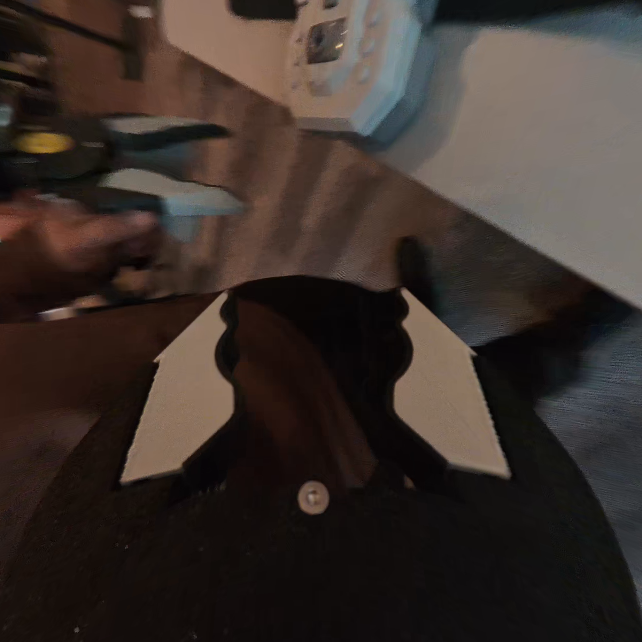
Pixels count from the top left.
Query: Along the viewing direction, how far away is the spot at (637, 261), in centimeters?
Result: Approximately 9.1 cm
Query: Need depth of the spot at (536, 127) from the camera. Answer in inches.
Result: Approximately 4.0 in
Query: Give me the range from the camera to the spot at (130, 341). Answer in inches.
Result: Approximately 7.4 in
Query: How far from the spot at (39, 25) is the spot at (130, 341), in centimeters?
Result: Approximately 610.4 cm
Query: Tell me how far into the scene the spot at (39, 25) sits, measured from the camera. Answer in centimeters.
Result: Approximately 348.8 cm
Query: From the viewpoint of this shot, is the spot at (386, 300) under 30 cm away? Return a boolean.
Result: False
